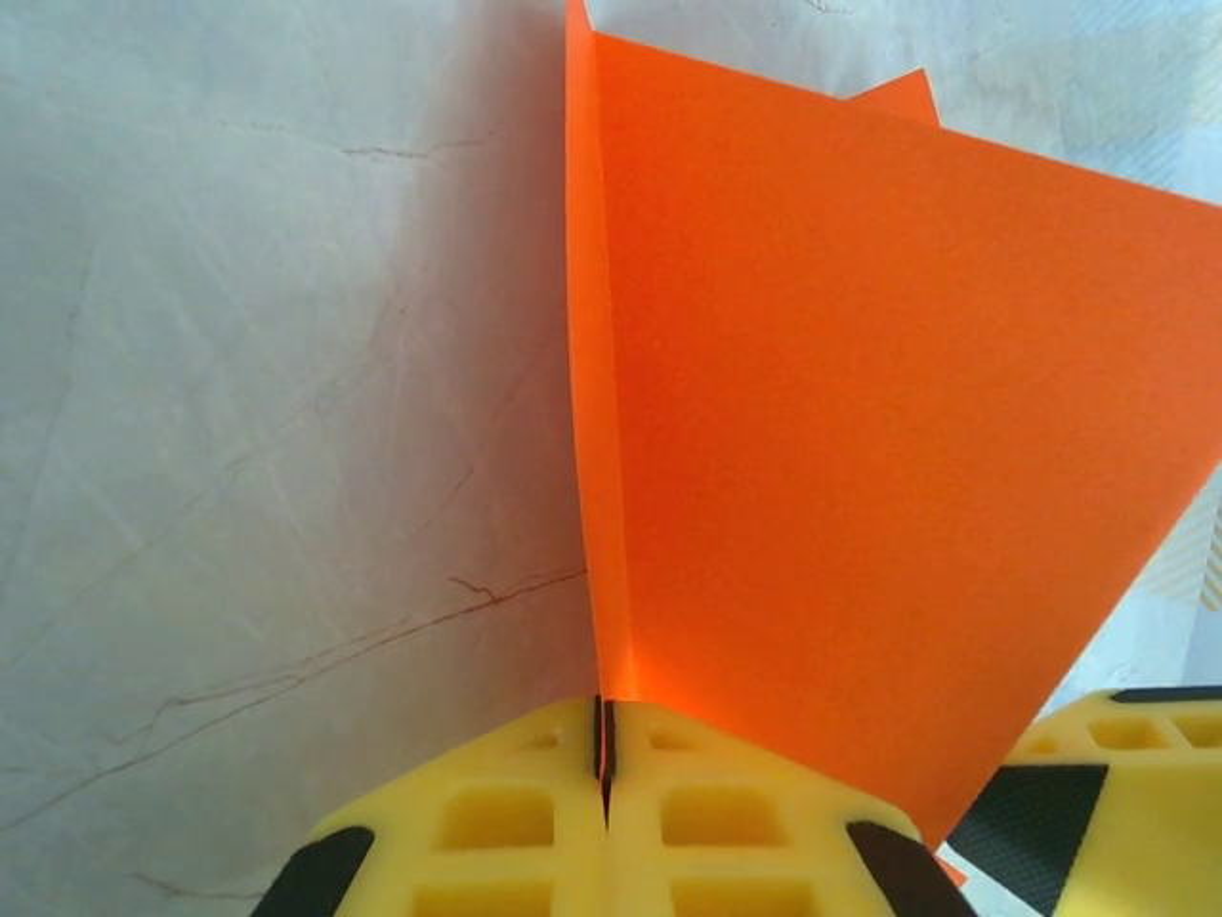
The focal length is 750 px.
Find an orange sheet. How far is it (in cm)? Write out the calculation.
Pixel: (898, 362)
Endpoints: (574, 363), (1151, 551)
Apparent size = sqrt((1151 - 574)^2 + (551 - 363)^2) = 607 px
Real size: about 8.5 cm
Distance from the camera = focal length * real size / apparent size = 750 * 8.5 / 607 = 10.5 cm
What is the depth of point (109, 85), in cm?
6.1
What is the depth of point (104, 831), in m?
0.069
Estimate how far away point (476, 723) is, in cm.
9.7
